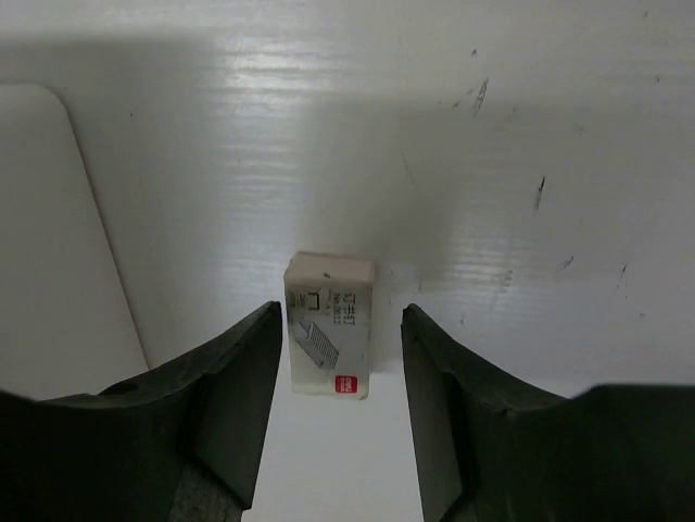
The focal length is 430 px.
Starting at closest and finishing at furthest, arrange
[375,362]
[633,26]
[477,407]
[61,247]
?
1. [477,407]
2. [633,26]
3. [61,247]
4. [375,362]

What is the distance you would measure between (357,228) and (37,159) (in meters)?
0.100

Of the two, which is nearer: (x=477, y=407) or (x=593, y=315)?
(x=477, y=407)

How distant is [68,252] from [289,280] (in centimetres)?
7.3

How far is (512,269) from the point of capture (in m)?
0.150

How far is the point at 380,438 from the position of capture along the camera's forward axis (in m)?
0.197

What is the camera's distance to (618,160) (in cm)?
12.9

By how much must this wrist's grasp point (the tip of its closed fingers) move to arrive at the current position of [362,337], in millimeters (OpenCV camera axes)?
(8, 9, 3)

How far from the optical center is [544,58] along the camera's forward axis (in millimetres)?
118

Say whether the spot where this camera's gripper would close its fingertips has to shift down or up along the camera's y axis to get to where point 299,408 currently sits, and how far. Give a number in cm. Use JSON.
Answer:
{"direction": "down", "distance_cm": 4.9}

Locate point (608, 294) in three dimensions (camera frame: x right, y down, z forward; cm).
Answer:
(9.0, 1.3, 15.1)

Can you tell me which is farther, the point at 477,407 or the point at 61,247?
the point at 61,247

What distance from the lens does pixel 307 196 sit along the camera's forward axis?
144 millimetres

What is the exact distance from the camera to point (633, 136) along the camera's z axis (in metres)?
0.125

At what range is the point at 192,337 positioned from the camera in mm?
179

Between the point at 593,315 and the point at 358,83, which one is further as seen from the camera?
the point at 593,315

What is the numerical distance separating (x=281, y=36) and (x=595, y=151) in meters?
0.100

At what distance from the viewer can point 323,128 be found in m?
0.133

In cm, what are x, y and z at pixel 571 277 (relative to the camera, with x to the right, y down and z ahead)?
(7.5, 0.7, 14.9)

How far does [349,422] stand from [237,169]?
0.400ft

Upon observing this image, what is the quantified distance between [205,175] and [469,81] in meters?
0.090

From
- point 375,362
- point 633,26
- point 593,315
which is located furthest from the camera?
point 375,362

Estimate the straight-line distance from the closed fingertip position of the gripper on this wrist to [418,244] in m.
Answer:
0.036

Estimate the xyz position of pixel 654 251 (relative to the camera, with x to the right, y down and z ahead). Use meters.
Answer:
(0.100, -0.002, 0.142)

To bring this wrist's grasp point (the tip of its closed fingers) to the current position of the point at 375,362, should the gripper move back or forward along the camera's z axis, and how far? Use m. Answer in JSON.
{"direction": "forward", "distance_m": 0.027}

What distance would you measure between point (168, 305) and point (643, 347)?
7.31 inches

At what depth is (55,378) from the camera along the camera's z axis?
132 mm
